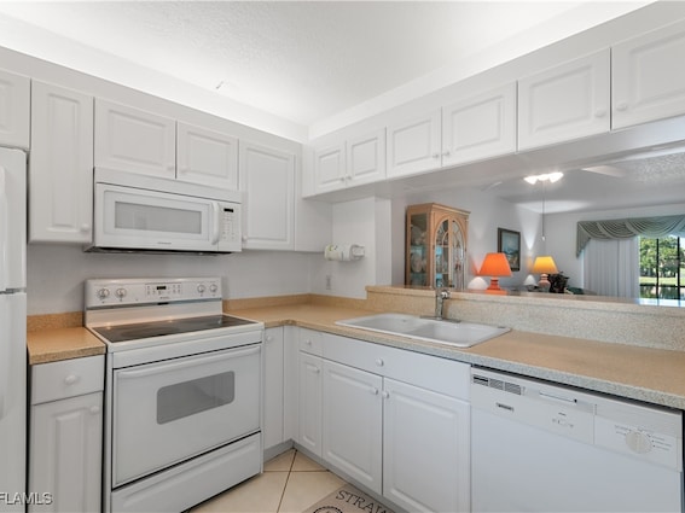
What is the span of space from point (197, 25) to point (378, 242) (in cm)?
174

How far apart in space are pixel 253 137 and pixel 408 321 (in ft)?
5.52

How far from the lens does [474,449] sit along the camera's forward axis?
133cm

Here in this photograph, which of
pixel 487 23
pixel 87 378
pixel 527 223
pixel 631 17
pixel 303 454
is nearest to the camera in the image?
pixel 631 17

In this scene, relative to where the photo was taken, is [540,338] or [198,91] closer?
[540,338]

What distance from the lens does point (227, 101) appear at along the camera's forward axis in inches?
102

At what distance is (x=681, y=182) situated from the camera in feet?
8.22

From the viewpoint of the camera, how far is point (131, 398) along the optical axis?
1570 millimetres

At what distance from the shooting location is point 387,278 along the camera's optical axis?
8.94ft

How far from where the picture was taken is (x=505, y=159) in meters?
1.67

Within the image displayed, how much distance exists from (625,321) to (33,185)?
2778mm

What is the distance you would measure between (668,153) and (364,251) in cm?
183

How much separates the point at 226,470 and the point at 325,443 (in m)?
0.55

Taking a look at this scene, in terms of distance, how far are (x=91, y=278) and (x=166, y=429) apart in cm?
101

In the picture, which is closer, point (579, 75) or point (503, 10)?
point (579, 75)

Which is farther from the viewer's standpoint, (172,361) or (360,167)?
(360,167)

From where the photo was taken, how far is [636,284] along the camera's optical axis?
9.72 feet

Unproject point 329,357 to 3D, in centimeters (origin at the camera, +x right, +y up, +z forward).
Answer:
(-7, -59, 196)

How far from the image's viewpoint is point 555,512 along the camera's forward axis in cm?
112

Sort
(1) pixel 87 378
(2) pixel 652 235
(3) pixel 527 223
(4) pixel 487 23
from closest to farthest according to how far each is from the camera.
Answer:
(1) pixel 87 378, (4) pixel 487 23, (2) pixel 652 235, (3) pixel 527 223

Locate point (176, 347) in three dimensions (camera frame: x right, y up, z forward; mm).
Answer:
(-812, -448, 1703)

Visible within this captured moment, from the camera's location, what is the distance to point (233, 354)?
1.89m

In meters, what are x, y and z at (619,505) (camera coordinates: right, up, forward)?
(0.84, -0.75, 0.99)
